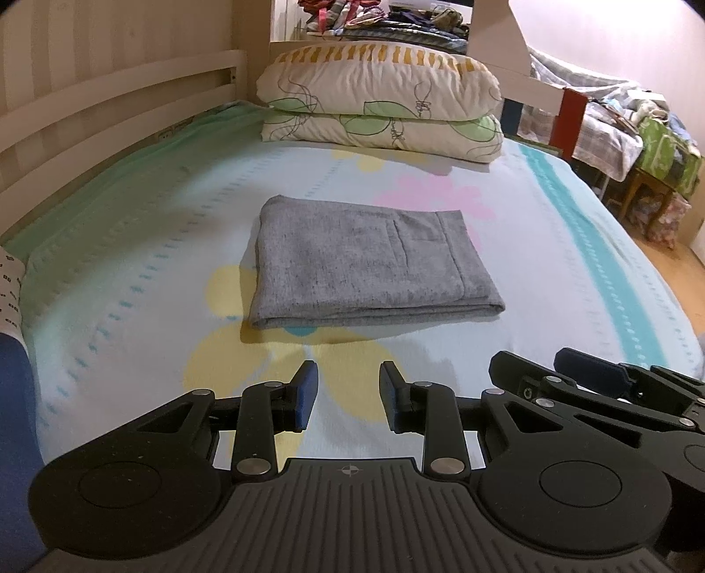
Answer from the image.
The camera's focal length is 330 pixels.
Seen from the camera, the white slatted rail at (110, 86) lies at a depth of 543 millimetres.
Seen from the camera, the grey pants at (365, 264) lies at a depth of 379 millimetres.
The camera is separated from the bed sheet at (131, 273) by 370 millimetres.
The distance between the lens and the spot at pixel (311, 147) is 762 millimetres.
